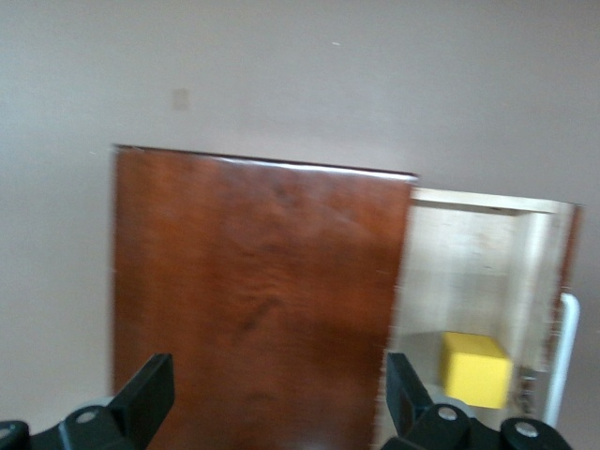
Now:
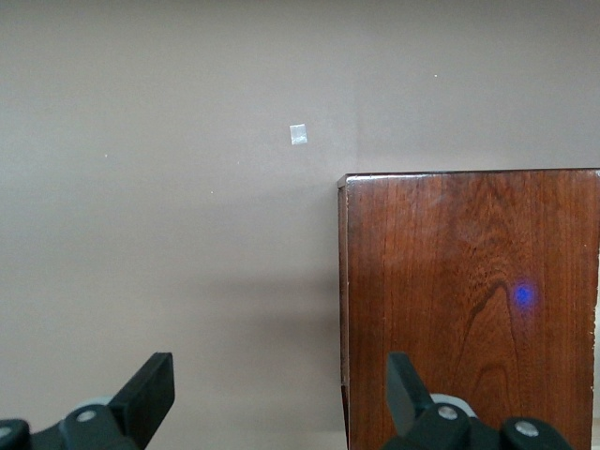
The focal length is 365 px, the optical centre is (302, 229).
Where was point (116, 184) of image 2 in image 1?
[8, 132]
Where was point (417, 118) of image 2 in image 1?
[310, 93]
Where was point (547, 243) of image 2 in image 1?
[336, 262]
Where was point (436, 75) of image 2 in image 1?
[337, 43]
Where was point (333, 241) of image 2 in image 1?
hidden
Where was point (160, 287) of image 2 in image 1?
[43, 242]
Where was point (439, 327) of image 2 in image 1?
[203, 338]
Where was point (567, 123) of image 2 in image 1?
[493, 117]
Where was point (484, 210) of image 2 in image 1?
[261, 209]
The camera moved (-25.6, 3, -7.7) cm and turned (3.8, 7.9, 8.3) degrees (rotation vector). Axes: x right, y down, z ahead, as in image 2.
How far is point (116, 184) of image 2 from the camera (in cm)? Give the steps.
Same point in image 1: (8, 132)
Lens distortion: small
With the camera's turn undone = (8, 132) rotated by (-3.8, -7.9, -8.3) degrees = (-92, 198)
Disparity in x = -92 - 116 = -208 px
Pixels from centre = -92 - 302 = -394 px
Depth = (focal length * move right - pixels from centre * move ahead) / disparity = (365 * (-25.6) - (-394) * (-7.7)) / (-208) = (-9344 - 3033.8) / (-208) = -12377.8 / (-208) = 59.5 cm
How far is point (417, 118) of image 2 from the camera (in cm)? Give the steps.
Same point in image 1: (310, 93)
Lens distortion: small
With the camera's turn undone = (310, 93) rotated by (-3.8, -7.9, -8.3) degrees = (242, 123)
Disparity in x = 242 - 417 = -175 px
Pixels from centre = 242 - 302 = -60 px
Depth = (focal length * move right - pixels from centre * move ahead) / disparity = (365 * (-25.6) - (-60) * (-7.7)) / (-175) = (-9344 - 462) / (-175) = -9806 / (-175) = 56.0 cm
